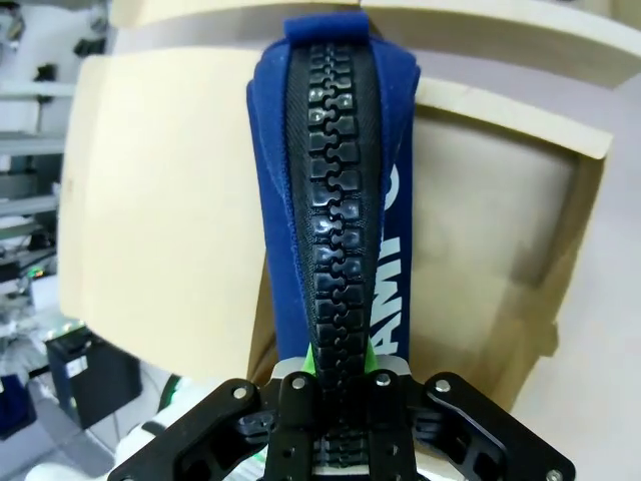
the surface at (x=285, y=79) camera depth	9.9 cm
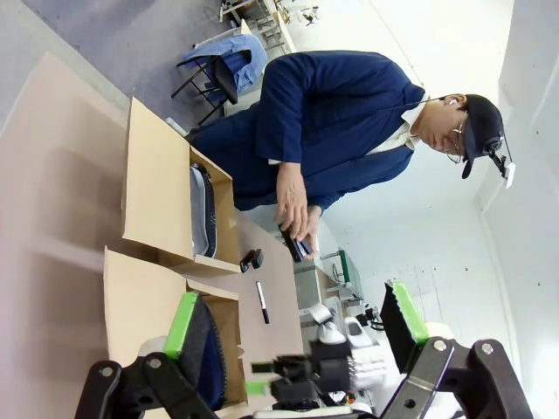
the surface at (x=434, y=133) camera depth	75.1 cm
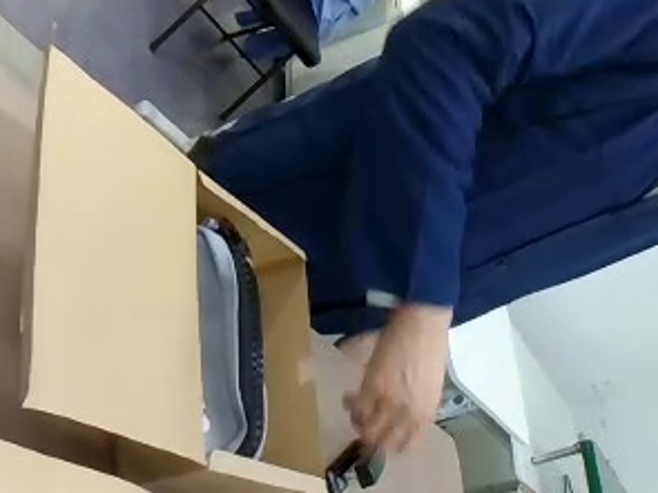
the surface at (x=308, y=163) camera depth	88.6 cm
